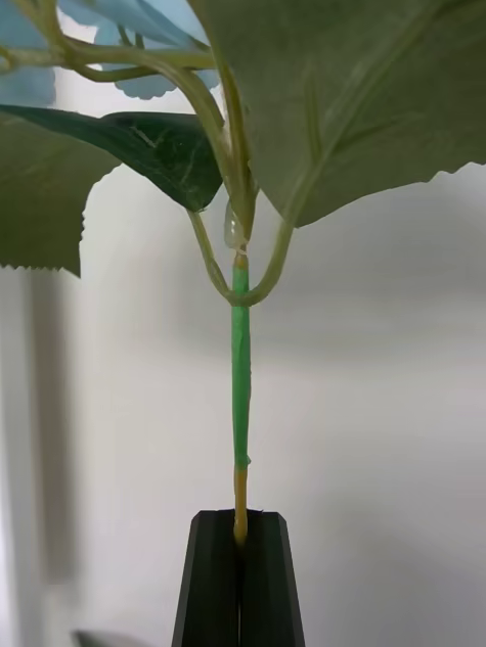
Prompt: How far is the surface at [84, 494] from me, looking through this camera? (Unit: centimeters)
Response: 22.2 centimetres.

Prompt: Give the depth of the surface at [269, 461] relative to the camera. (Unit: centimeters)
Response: 20.5 centimetres.

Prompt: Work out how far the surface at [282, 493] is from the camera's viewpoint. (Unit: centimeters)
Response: 20.5 centimetres.

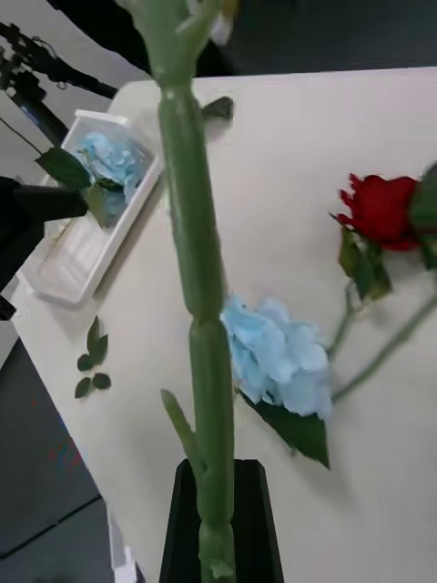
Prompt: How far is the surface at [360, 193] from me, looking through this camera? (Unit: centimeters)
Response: 35.1 centimetres.

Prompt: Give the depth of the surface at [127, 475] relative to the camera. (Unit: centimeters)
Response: 52.5 centimetres.

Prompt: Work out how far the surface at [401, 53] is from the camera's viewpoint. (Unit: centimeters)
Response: 130.0 centimetres.

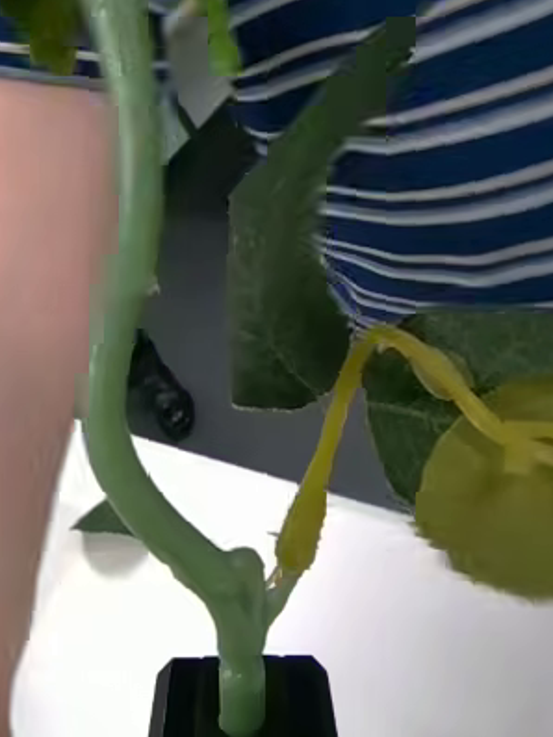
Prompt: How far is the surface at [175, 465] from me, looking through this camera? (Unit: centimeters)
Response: 71.0 centimetres.

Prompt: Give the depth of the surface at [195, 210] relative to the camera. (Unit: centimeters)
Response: 253.3 centimetres.

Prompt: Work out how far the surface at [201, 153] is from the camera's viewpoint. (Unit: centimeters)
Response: 281.2 centimetres.

